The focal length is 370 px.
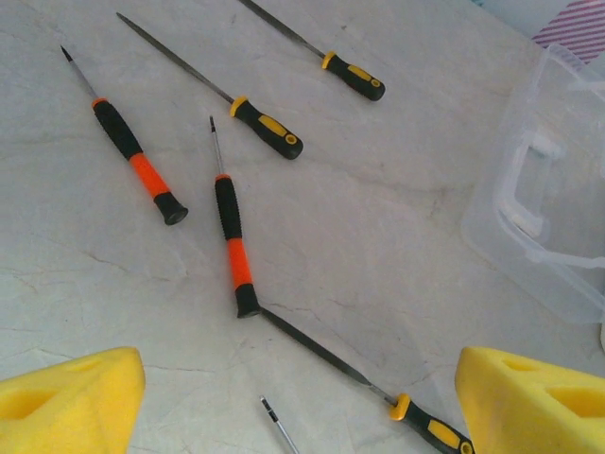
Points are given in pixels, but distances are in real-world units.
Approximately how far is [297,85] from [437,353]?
23.8 cm

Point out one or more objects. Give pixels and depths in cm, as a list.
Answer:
- open lid (558, 218): 36.8 cm

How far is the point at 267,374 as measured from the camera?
0.718 ft

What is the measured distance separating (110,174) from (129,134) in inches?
1.10

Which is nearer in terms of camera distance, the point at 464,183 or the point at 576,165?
the point at 464,183

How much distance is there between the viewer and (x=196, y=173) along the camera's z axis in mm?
251

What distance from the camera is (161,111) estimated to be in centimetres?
25.9

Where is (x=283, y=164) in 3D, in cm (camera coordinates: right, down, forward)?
(-1.0, -4.8, 27.9)

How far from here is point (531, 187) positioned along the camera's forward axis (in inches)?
14.63

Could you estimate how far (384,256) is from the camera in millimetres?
279

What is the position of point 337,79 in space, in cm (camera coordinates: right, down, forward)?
(3.7, -13.4, 33.3)

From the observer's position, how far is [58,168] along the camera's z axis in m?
0.221

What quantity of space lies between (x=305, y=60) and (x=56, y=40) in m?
0.191

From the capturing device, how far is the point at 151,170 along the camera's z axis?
0.756 feet

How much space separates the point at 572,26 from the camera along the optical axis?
0.486m

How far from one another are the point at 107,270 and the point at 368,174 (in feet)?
0.665

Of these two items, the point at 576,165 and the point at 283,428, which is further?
the point at 576,165

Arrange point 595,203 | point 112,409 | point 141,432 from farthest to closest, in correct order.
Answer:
point 595,203 > point 141,432 > point 112,409
